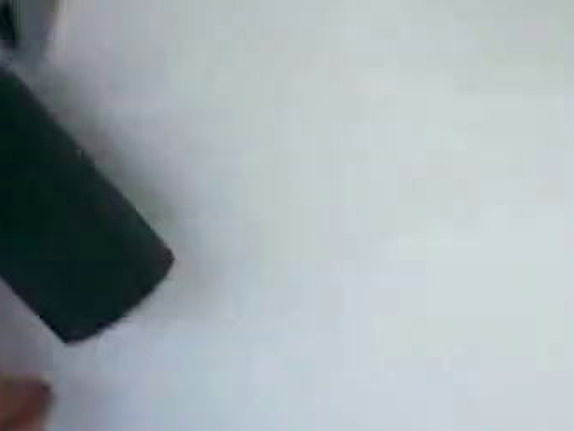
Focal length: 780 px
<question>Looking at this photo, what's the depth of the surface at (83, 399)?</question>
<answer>0.201 m</answer>
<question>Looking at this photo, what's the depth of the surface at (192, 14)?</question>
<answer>0.242 m</answer>
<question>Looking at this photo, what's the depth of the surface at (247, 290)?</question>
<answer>0.210 m</answer>
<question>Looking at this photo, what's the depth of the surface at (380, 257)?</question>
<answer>0.212 m</answer>
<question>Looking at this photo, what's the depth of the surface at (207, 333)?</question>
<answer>0.206 m</answer>
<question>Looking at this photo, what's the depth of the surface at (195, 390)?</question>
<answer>0.200 m</answer>
